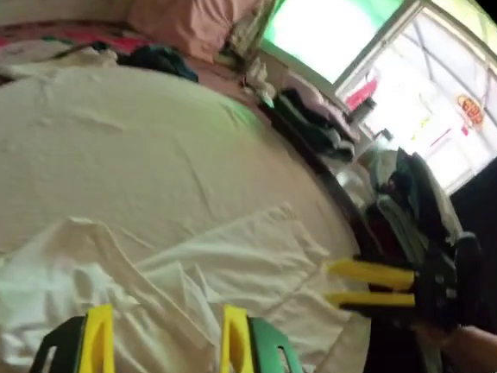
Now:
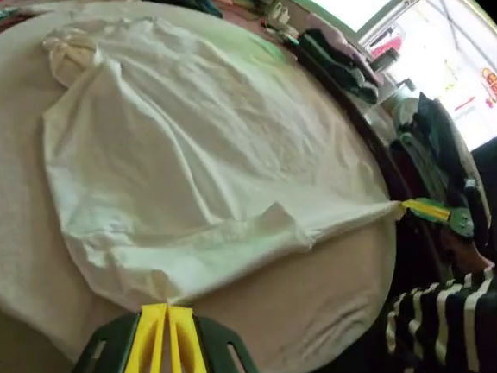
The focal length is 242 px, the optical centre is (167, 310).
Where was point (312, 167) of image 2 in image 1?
[275, 263]
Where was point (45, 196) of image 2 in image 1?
out of view
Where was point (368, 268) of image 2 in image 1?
[334, 365]
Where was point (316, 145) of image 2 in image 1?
[282, 232]
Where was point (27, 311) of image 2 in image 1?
out of view
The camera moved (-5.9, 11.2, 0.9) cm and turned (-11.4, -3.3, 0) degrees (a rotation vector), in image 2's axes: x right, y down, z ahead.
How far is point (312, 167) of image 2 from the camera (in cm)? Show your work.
Same point in image 1: (275, 263)
Lens distortion: too large to triangulate
Depth by eye ≈ 37.9 cm
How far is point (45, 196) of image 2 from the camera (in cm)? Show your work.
Same point in image 1: out of view, so can't triangulate
Depth by eye ≈ 23.2 cm
